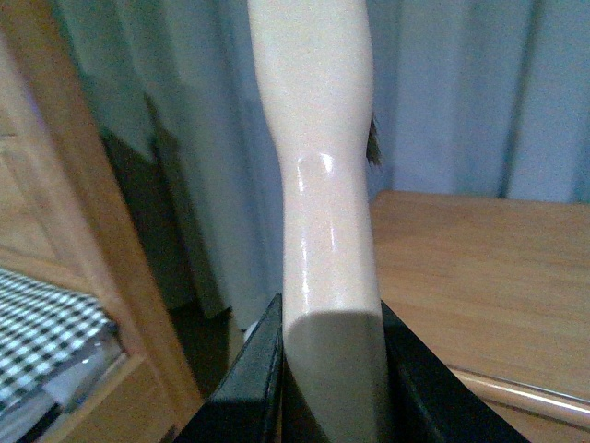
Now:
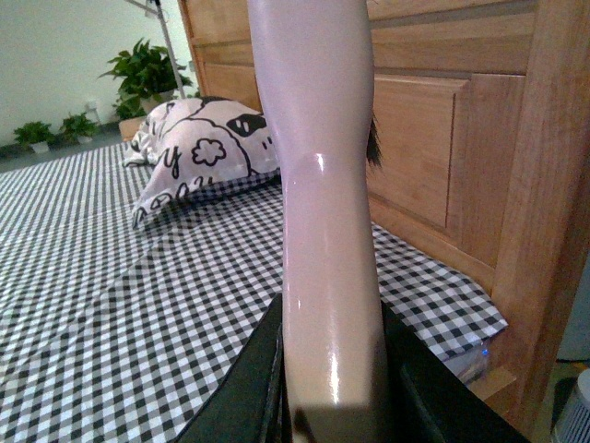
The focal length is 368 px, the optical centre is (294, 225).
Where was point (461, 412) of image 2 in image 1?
on the gripper
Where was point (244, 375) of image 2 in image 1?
on the gripper
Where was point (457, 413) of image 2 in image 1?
on the gripper
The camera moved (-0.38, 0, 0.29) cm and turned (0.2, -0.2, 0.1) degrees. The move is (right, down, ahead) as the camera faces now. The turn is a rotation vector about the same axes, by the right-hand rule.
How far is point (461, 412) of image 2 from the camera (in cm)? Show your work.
In image 1: it moves with the camera, so can't triangulate
Depth ≈ 6.1 cm
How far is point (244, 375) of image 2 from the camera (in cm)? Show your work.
In image 1: it moves with the camera, so can't triangulate
Depth ≈ 6.9 cm
